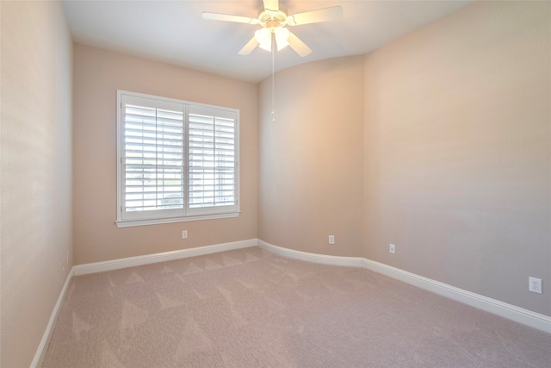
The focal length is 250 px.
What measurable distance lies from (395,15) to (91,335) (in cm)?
401

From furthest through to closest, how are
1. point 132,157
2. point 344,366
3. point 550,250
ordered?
point 132,157 → point 550,250 → point 344,366

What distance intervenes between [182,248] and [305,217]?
1929 mm

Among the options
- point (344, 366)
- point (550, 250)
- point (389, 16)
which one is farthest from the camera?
point (389, 16)

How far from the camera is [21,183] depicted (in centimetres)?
141

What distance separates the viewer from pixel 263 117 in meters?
4.38

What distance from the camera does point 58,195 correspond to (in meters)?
2.35

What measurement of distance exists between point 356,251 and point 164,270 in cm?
263

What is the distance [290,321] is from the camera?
2156 millimetres

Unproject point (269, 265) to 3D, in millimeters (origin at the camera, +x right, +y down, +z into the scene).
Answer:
(-79, 1146, 3557)

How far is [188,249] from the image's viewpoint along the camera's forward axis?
389 cm

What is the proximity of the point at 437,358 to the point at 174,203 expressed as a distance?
11.2 ft

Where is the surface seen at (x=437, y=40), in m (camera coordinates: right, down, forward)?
(1.72, -1.52, 2.66)

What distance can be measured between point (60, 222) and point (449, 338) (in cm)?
358

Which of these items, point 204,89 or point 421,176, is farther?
point 204,89

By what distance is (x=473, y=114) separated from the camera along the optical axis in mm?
2418

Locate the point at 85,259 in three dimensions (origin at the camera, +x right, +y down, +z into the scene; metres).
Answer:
(-2.42, 0.96, 3.20)

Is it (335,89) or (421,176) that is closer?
(421,176)

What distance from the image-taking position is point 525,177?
2.12 metres

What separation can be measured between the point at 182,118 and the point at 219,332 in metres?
2.95

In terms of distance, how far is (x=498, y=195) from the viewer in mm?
2268

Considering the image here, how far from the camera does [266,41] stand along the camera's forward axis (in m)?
2.49

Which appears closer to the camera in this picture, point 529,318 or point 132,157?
point 529,318
